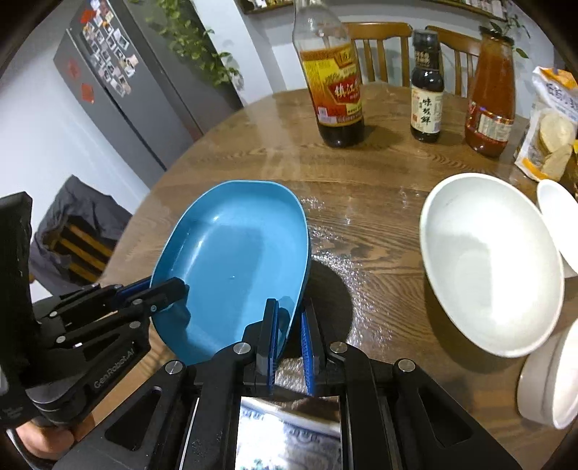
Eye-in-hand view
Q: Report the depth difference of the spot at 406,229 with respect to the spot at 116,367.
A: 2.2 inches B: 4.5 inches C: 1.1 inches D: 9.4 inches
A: B
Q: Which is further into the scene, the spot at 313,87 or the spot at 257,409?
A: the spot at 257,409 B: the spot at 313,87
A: B
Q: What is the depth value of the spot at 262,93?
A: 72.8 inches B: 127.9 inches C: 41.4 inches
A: C
